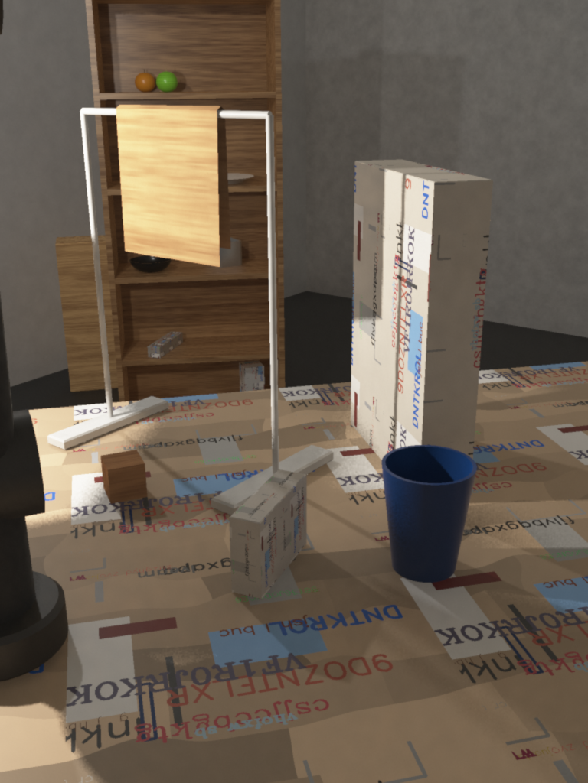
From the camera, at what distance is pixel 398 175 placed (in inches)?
30.92

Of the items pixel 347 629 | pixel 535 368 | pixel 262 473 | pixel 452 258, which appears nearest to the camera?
pixel 347 629

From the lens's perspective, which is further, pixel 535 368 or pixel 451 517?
pixel 535 368

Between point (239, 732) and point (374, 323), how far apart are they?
1.554ft

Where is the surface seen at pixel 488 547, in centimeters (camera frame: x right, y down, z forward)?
(17.1, 13.7, 73.8)

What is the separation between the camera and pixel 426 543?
26.37 inches

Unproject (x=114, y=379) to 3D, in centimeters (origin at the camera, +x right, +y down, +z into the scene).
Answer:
(-70.9, -4.7, 332.5)

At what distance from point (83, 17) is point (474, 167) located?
1892mm

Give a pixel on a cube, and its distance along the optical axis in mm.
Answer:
(124, 476), 817 mm

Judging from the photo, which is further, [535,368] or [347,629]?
[535,368]

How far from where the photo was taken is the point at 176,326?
116.51 inches

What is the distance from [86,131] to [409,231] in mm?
367

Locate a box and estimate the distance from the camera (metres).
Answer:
(417, 303), 0.769 metres

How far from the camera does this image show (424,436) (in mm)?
790

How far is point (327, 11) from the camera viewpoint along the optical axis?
4289mm

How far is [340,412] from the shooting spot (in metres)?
1.04

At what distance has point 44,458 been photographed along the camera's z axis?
0.92 m

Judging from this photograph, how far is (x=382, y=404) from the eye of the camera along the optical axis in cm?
88.9

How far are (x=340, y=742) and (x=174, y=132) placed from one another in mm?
563
